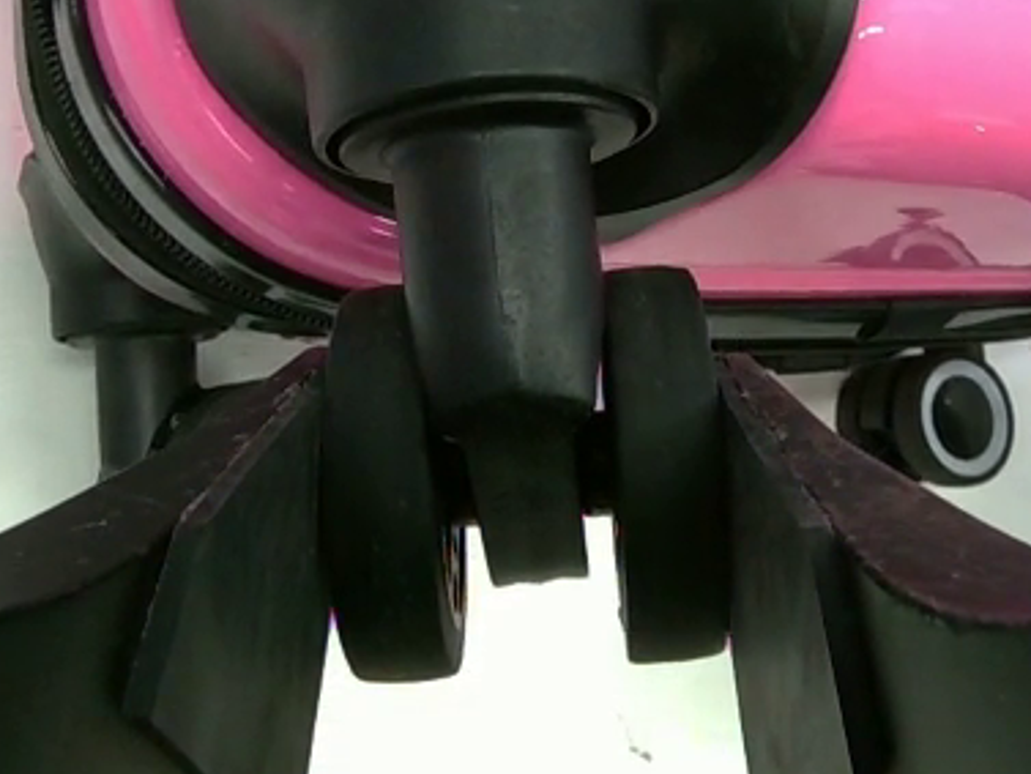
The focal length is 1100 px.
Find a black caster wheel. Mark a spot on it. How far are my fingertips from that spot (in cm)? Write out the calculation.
Where the fingertips would meet: pixel (506, 361), depth ≈ 14.9 cm
Black caster wheel: pixel (389, 542), depth ≈ 12.4 cm
Forward = object depth − fingertip depth = 12.4 − 14.9 = -2.5 cm
Right of the fingertips ≈ -1.2 cm
Down from the fingertips ≈ 1.8 cm
Straight-line distance = √(forward² + right² + down²) = √((-2.5)² + (-1.2)² + 1.8²) = 3.3 cm
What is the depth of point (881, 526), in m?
0.086
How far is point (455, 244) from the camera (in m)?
0.119
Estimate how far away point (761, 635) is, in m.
0.115
